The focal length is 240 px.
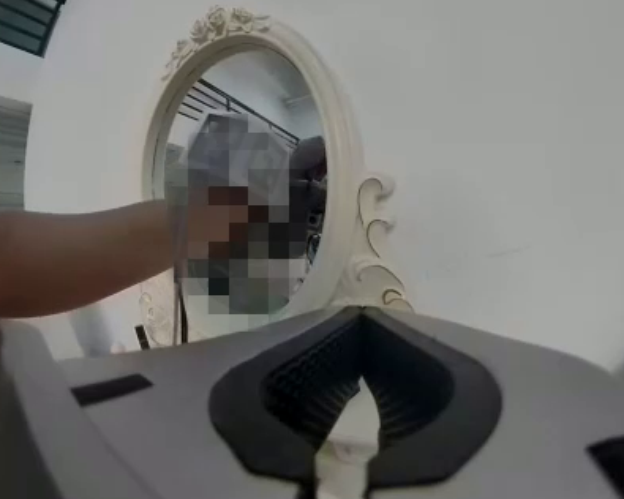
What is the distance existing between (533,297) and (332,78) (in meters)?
0.462

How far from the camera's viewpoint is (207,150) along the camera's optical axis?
0.662 feet

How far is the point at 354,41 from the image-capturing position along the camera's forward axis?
27.9cm

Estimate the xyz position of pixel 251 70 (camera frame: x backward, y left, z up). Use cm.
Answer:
(-39.2, 13.5, 34.5)

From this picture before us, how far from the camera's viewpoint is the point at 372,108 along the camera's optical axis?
297 mm

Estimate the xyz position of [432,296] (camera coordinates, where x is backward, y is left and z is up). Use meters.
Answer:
(-0.326, -0.171, -0.074)

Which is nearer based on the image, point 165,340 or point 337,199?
point 337,199

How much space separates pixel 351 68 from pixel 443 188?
0.232 metres

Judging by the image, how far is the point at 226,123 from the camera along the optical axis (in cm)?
20.1

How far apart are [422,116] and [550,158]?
20.4 cm

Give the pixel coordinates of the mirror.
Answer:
[215,146]

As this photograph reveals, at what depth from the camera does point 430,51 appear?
242 mm

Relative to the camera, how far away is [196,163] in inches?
7.96

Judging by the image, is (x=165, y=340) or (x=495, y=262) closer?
(x=495, y=262)

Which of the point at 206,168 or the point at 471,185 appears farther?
the point at 471,185

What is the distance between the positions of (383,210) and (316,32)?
0.322 m

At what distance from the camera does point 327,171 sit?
13.20 inches

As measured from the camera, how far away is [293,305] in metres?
0.403
